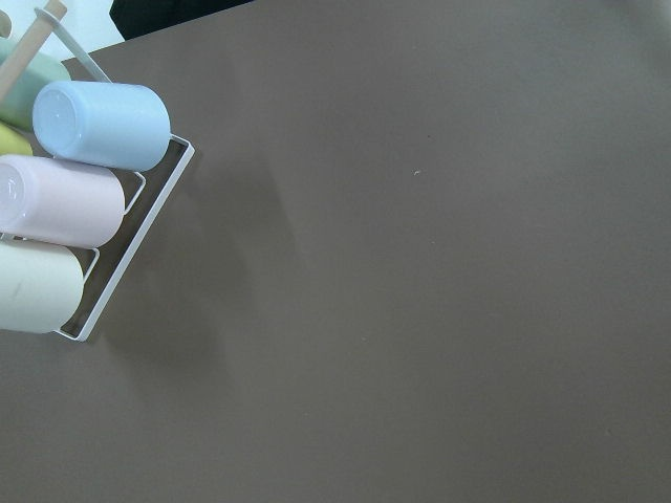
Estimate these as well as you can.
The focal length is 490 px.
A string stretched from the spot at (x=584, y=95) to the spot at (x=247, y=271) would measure 401 mm.
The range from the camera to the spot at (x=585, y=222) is 481 mm.
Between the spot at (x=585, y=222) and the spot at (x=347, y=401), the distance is 290 mm.
